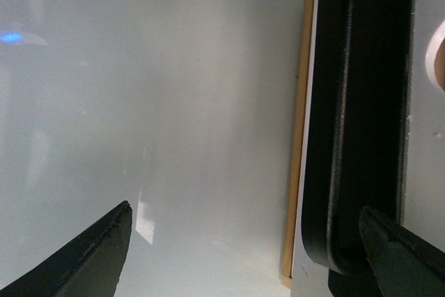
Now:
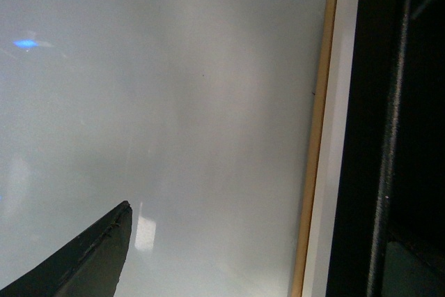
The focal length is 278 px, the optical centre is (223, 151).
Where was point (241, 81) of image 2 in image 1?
[231, 65]
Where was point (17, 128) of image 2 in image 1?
[35, 104]
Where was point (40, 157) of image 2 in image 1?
[56, 130]
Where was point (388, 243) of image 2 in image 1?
on the gripper
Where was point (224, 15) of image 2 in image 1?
[214, 6]
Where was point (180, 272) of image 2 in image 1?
[182, 237]
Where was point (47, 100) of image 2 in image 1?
[61, 80]
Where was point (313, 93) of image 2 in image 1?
[297, 77]
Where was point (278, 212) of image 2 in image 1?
[269, 184]
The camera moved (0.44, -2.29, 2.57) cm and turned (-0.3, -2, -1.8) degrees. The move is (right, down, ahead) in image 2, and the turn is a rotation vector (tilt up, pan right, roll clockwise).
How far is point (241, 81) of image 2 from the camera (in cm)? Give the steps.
Same point in image 1: (231, 65)
Lens distortion: small
Without the rotation = (231, 65) rotated by (0.3, 2, 1.8) degrees = (243, 64)
Shift in y = 64 - 81 = -17 px
Pixels from centre = 64 - 151 = -87 px
Depth = (focal length * move down - pixels from centre * move ahead) / shift = (278 * (-2.29) - (-87) * 2.57) / (-17) = (-636.62 - (-223.59)) / (-17) = -413.03 / (-17) = 24.3 cm
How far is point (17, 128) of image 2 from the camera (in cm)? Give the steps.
Same point in image 1: (35, 104)
Lens distortion: small
Without the rotation = (35, 104) rotated by (0.3, 2, 1.8) degrees = (50, 98)
Shift in x = 50 - 17 = 33 px
Pixels from centre = 50 - 223 = -173 px
Depth = (focal length * move right - pixels from centre * move ahead) / shift = (278 * 0.44 - (-173) * 2.57) / 33 = (122.32 - (-444.61)) / 33 = 566.93 / 33 = 17.2 cm
